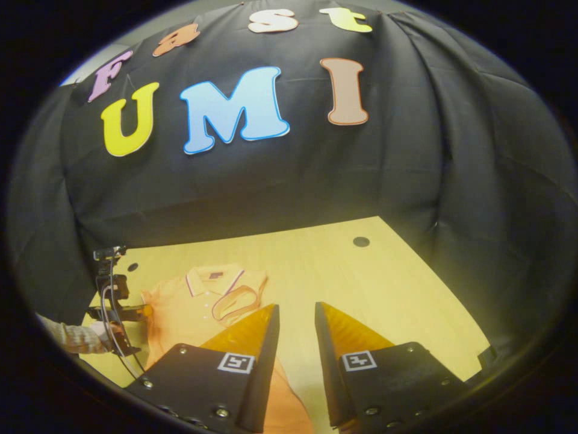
1. I want the one farther from the camera, the spot at pixel column 261, row 165 or the spot at pixel column 347, row 323. Answer in a sentence.
My answer is the spot at pixel column 261, row 165.
2. the depth at the spot at pixel column 252, row 189 in mm? Tell me briefly.
Close to 643 millimetres.
3. Report the depth value at the spot at pixel column 236, row 254. Answer in mm. Answer in a sentence.
It's about 606 millimetres away.
